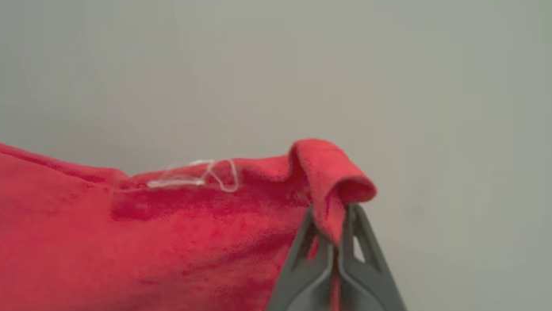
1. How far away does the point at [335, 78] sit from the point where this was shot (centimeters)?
28.0 centimeters
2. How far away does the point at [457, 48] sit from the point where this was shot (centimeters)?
27.7 centimeters
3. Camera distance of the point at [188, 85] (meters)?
0.313 meters
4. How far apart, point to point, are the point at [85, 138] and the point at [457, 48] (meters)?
0.314 meters
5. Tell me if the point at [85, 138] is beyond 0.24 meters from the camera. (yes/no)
Yes
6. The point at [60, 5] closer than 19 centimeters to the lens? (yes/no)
No
